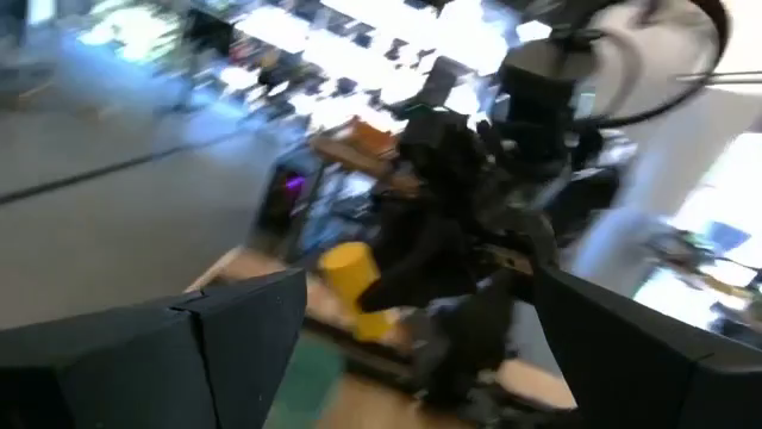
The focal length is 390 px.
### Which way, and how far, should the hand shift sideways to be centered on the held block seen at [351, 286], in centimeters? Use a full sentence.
The lateral shift required before the jaws line up with the held block seen at [351, 286] is 3.3 centimeters left.

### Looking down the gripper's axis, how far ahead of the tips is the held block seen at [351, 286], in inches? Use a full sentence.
In the pointing direction, the distance still to close between the jaws and the held block seen at [351, 286] is 5.1 inches.

